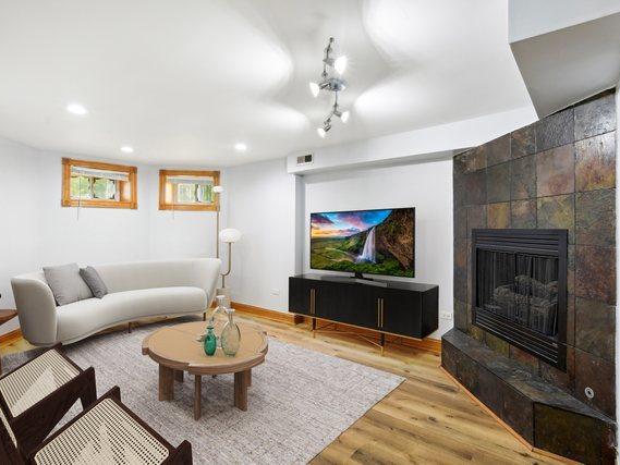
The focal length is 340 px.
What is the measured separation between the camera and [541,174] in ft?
7.38

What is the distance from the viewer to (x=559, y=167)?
2.12 m

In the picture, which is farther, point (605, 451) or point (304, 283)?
point (304, 283)

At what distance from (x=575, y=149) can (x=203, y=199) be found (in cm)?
506

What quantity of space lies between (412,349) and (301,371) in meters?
1.33

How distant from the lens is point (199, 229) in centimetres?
566

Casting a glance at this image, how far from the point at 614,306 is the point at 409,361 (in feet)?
6.24

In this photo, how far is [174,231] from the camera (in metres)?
5.58

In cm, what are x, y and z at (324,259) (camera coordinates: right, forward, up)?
(19, 436, -35)

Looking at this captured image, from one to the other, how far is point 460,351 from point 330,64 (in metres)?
2.39

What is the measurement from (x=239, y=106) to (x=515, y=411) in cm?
307

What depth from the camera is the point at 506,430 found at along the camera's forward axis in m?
2.14

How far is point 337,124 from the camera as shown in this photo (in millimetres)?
3447

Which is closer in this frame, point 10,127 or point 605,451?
point 605,451

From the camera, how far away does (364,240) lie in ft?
13.0

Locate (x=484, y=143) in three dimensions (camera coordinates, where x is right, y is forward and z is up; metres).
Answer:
(1.58, 3.00, 0.81)

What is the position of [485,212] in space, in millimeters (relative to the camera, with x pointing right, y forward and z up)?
(1482, 2787, 165)

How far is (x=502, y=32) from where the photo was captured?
177 cm

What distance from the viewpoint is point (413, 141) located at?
352 centimetres

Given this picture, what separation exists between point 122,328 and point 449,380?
3894 mm

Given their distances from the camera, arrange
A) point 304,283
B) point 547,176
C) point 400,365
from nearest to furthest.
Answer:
1. point 547,176
2. point 400,365
3. point 304,283

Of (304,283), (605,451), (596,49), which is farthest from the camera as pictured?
(304,283)

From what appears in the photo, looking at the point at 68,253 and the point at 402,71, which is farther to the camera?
the point at 68,253
